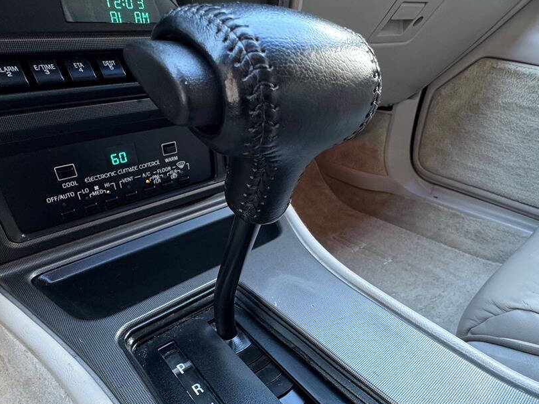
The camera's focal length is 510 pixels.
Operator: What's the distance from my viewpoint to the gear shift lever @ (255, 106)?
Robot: 23 cm
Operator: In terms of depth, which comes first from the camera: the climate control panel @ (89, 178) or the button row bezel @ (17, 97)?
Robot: The button row bezel
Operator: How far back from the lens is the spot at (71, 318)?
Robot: 40 cm
